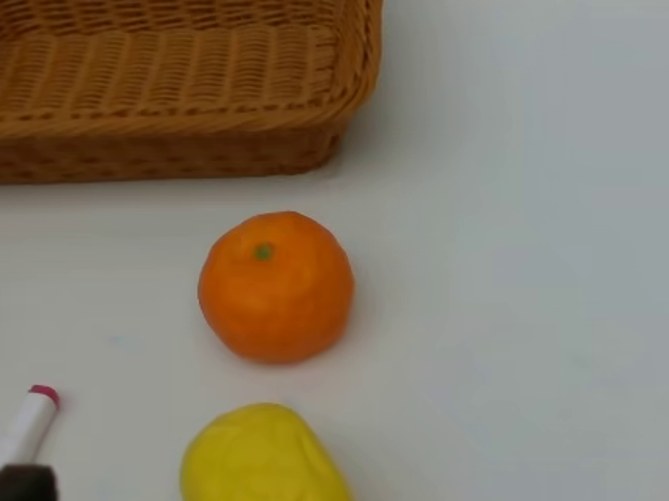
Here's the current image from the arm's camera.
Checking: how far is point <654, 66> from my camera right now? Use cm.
58.0 centimetres
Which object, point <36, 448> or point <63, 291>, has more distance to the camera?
point <63, 291>
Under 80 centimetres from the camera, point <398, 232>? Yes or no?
yes
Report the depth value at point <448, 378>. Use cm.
43.7 centimetres
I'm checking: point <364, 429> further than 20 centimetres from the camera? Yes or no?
yes
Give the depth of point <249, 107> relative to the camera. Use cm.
48.4 centimetres
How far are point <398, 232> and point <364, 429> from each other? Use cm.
12.5 centimetres
